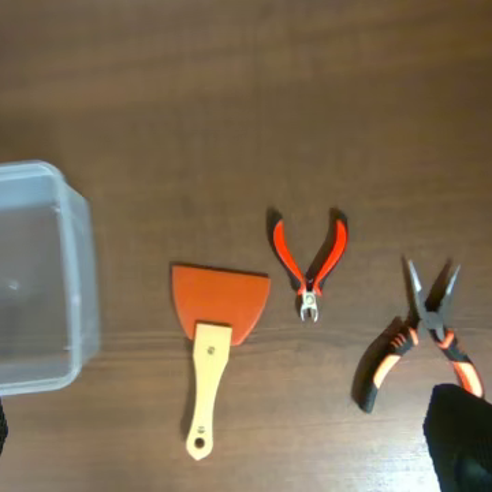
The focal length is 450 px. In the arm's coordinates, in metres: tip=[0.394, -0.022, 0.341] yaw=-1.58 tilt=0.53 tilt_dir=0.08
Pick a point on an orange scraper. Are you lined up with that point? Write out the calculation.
Orange scraper: at (220, 295)
Going straight down, the gripper lands at: (227, 314)
Offset right in the picture ≈ -0.007 m
Offset up in the picture ≈ 0.018 m
Picture right, in the arm's axes = (cos(yaw), sin(yaw)) = (cos(-1.58), sin(-1.58)) = (-0.009, -1.000)
Picture up, in the arm's axes = (-sin(yaw), cos(yaw)) = (1.000, -0.009)
Move = offset right × picture right + offset up × picture up = -0.007 × (-0.009, -1.000) + 0.018 × (1.000, -0.009) = (0.018, 0.007) m
Goal = tip + move = (0.394, -0.022) + (0.018, 0.007) = (0.412, -0.015) m
Distance to move = √(0.018² + 0.007²) = 0.019 m
Lined up (within 0.02 m)? 0.019 < 0.02, so yes
